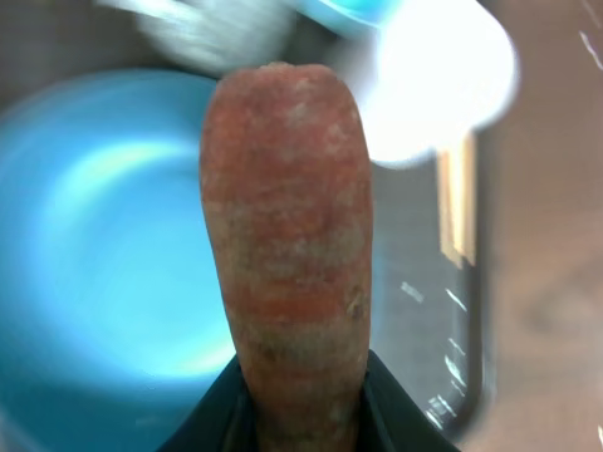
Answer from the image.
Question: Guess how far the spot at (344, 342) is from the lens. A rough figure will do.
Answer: approximately 0.07 m

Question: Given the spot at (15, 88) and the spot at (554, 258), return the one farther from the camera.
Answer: the spot at (554, 258)

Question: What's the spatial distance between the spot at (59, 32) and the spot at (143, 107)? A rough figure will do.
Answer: approximately 0.06 m

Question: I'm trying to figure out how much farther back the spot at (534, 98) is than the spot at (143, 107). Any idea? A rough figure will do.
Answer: approximately 0.05 m

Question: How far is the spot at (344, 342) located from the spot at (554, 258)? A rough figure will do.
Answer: approximately 0.28 m

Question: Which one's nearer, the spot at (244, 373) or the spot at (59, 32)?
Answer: the spot at (244, 373)

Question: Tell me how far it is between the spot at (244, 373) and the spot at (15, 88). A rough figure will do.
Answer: approximately 0.24 m

